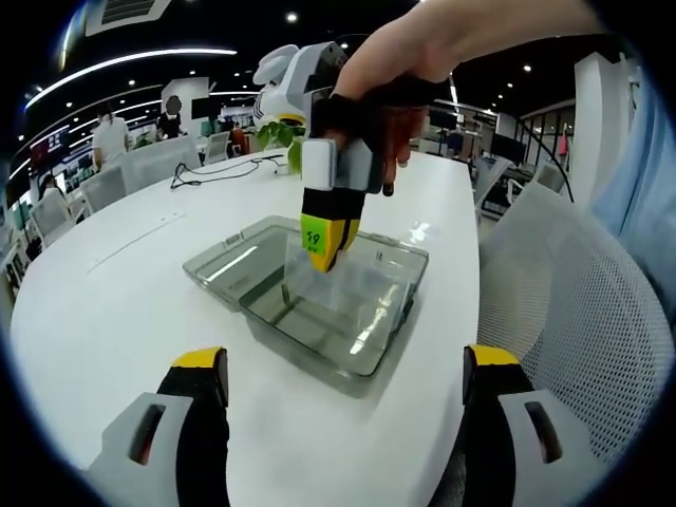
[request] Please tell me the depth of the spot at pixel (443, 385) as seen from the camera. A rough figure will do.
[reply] 15 cm.
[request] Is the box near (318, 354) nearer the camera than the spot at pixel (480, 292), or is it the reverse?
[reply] The box near (318, 354).
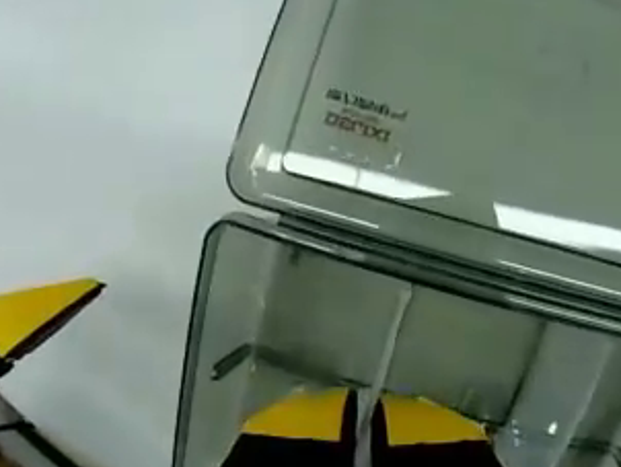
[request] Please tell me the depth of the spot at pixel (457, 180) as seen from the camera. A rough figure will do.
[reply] 11 cm.
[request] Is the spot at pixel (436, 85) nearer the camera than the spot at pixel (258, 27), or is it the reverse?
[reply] The spot at pixel (436, 85).
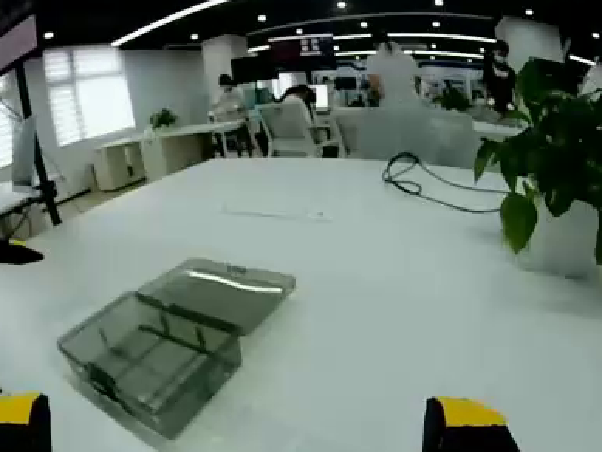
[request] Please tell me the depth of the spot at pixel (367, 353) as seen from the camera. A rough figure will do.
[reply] 30 cm.
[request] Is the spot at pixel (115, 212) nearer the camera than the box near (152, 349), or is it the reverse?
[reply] The box near (152, 349).
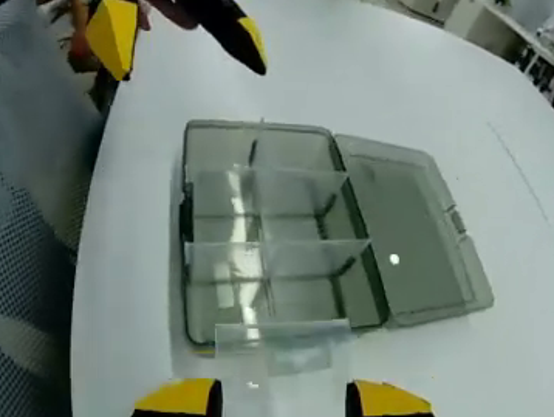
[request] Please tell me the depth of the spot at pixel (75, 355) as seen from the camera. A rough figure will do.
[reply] 16 cm.
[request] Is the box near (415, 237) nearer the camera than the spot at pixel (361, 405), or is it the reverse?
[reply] The spot at pixel (361, 405).
